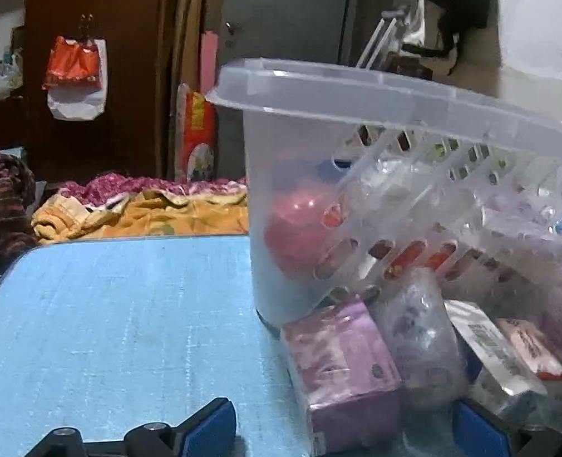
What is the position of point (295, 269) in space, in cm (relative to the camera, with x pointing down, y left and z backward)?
(1.8, -0.6, -18.3)

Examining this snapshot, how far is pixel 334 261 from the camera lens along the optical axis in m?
0.18

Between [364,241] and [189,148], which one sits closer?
[364,241]

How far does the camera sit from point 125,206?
1005 millimetres

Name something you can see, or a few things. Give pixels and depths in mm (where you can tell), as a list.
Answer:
- blue tabletop [109, 317]: 220 mm
- tilted clear basket [399, 99]

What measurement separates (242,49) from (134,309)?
2450mm

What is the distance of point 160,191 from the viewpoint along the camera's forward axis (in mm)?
1093

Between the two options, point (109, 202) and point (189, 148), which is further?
point (189, 148)

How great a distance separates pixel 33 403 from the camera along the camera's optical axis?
0.16 metres

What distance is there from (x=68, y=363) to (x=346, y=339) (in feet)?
0.46

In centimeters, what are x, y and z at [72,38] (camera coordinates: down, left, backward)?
(-105.0, 112.4, -184.2)

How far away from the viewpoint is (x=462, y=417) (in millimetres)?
115

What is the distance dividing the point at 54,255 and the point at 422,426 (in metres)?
0.27

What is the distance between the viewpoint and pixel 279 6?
2.30 metres

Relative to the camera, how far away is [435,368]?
0.488 feet

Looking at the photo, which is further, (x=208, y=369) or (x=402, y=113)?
(x=208, y=369)

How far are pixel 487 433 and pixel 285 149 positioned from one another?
0.398ft

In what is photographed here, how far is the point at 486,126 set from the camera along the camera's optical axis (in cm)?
13.6
